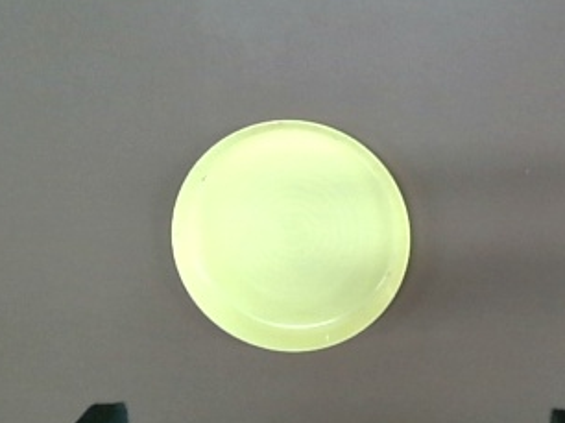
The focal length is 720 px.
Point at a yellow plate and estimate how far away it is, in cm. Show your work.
Location: (290, 217)
Edges: (172, 235), (408, 235)
Apparent size = 408 − 172 = 236 px
Actual size ≈ 18.4 cm
Depth = focal length × actual size / apparent size = 720 × 18.4 / 236 = 56.1 cm
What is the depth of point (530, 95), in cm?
55.4
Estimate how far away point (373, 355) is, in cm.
58.8
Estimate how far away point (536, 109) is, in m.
0.555
